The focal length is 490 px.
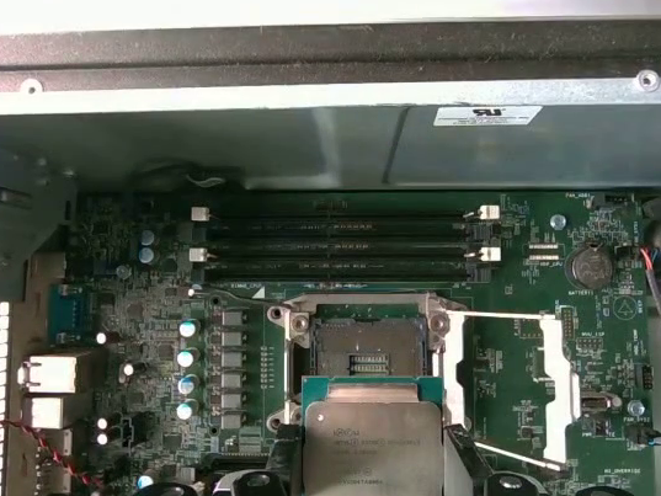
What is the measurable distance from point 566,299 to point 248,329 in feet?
0.542

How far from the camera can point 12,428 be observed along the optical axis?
0.223 m

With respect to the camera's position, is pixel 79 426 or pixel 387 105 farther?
pixel 79 426

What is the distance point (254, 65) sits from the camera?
0.109 meters

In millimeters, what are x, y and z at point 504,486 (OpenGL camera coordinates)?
(39, -53, -107)

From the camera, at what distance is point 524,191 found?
0.254 metres

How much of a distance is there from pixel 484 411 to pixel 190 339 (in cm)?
15.6

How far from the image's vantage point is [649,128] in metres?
0.159

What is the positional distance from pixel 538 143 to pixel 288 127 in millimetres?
91

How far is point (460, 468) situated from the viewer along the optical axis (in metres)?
0.126

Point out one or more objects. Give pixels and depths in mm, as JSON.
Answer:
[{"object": "board", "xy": [128, 315], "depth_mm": 258}, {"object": "cover", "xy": [555, 408], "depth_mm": 194}, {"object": "cpu", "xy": [373, 454], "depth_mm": 151}, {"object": "bare socket", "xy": [371, 356], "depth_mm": 247}]

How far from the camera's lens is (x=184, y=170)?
226 mm

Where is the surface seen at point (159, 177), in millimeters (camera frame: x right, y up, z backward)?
(-80, 33, -229)

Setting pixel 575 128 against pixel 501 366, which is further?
pixel 501 366

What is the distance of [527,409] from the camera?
0.245 metres

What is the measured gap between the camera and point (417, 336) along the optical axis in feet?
0.808

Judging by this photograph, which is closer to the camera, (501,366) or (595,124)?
(595,124)

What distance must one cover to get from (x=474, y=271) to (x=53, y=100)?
0.649 feet
